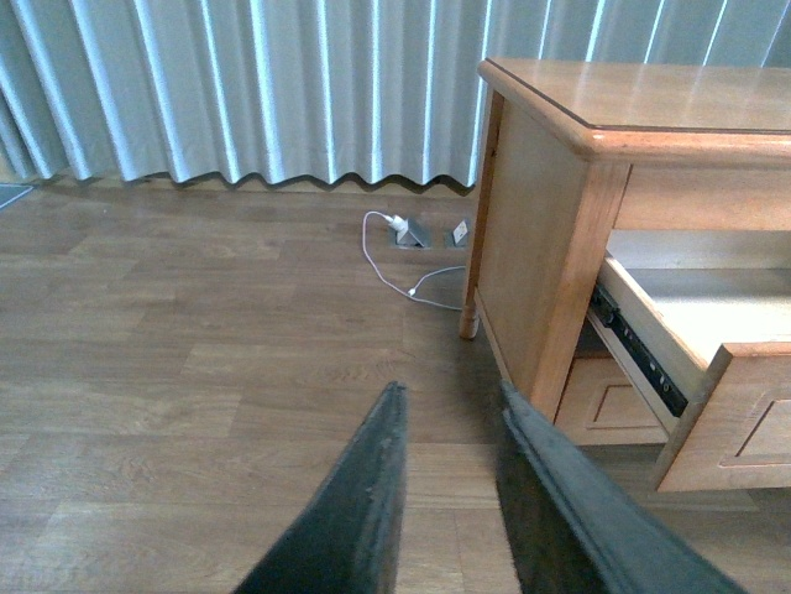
how far is the drawer located at (740, 408) away from the gripper tips
A rough figure will do. Around 33 cm
